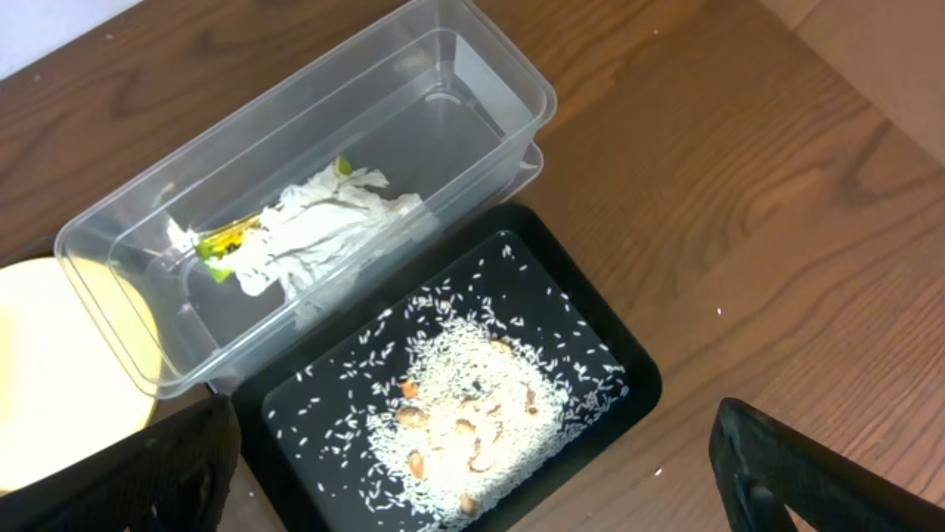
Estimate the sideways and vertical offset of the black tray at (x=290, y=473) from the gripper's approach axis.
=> left: 5.3 in, down: 8.7 in
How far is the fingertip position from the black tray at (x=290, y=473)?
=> 12.6 in
